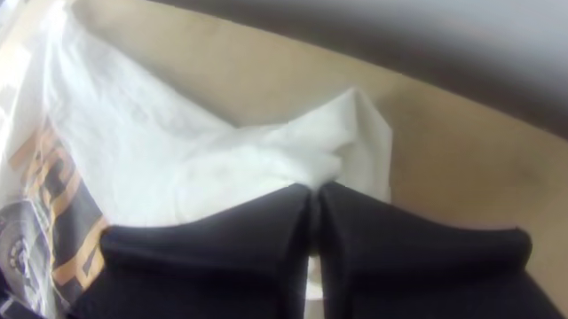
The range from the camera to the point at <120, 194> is 228mm.
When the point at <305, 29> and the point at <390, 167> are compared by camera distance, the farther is the point at <305, 29>.
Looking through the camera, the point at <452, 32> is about 259mm away.
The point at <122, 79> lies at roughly 256mm from the camera.
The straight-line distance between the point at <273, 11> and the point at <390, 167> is 297mm.
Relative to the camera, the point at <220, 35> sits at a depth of 253mm.
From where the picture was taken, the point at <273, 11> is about 386mm away.
